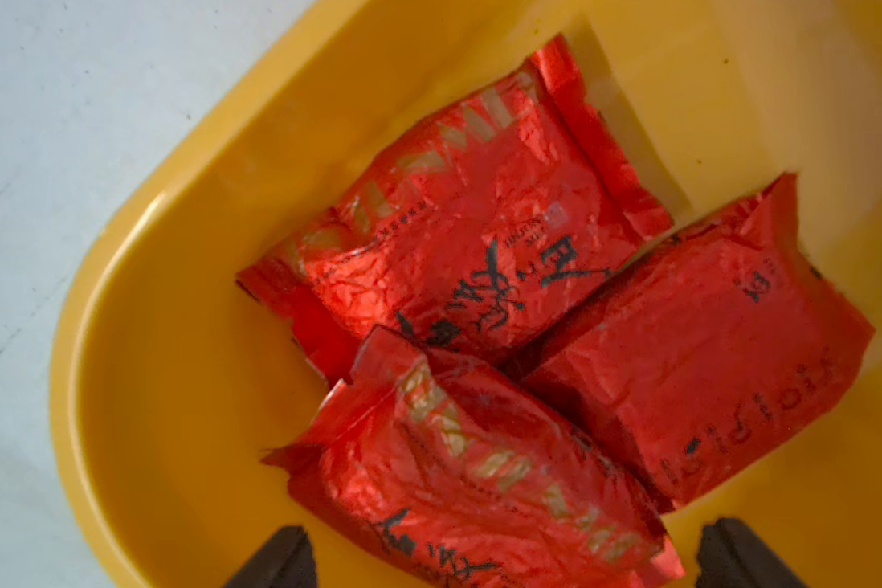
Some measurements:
When packing items in order from the camera's right side to its left side, would the gripper be packed after the red foil sachet @ 704,357?
A) no
B) yes
Answer: B
If this photo were flipped left to right, which half would the red foil sachet @ 704,357 appear in, left or right?
A) left
B) right
Answer: A
